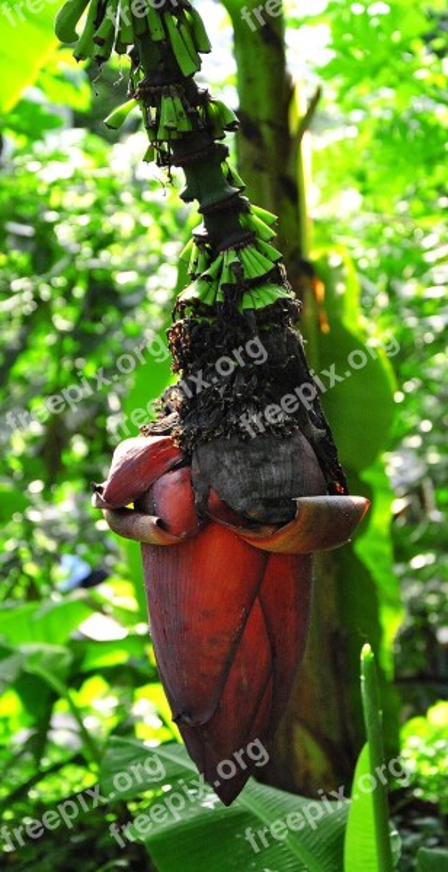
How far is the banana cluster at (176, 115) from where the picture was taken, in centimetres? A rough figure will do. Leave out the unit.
112

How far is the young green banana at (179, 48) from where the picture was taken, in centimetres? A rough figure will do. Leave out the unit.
112

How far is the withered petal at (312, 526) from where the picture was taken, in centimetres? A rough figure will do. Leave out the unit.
110

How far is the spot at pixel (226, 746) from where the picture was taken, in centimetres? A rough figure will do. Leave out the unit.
114

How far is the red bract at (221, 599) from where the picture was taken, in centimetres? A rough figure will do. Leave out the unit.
111

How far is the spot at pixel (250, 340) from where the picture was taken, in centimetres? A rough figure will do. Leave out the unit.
115

